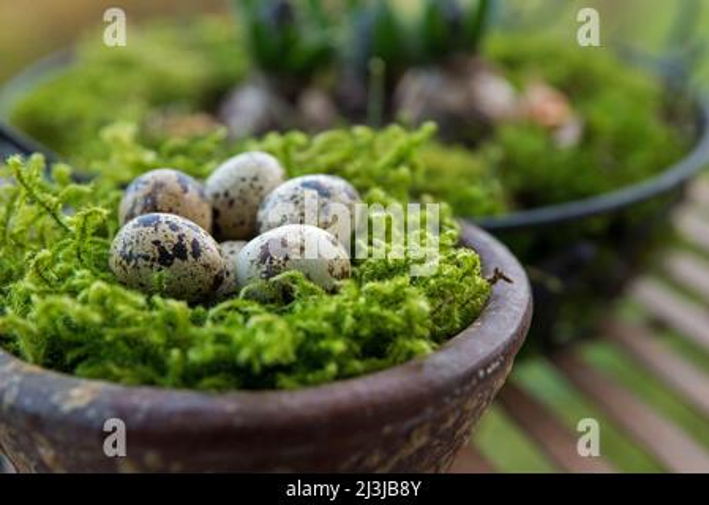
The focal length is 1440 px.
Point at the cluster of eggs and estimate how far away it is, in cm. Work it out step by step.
Position in the image: (229, 218)
Edges: (112, 243), (359, 199)
Size in pixels = √((359 - 112)² + (243 - 199)²) = 251 px
Physical size ≈ 7.2 cm
Depth = focal length × physical size / size in pixels = 1440 × 7.2 / 251 = 41.3 cm
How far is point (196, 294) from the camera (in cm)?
40.7
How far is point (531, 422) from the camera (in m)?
0.594
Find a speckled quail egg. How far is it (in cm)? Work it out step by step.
Position in the image: (168, 258)
Edges: (112, 243), (223, 273)
Size in pixels = √((223 - 112)² + (273 - 243)²) = 115 px
Physical size ≈ 3.2 cm
Depth = focal length × physical size / size in pixels = 1440 × 3.2 / 115 = 40.1 cm
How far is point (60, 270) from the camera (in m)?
0.406
